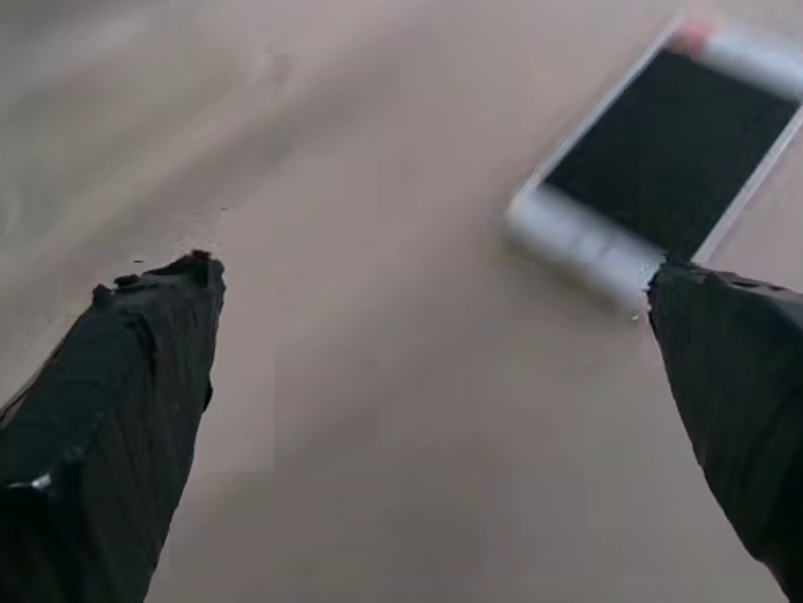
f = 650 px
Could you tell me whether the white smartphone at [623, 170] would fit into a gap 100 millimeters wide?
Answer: yes
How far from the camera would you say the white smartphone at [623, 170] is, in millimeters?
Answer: 198 millimeters
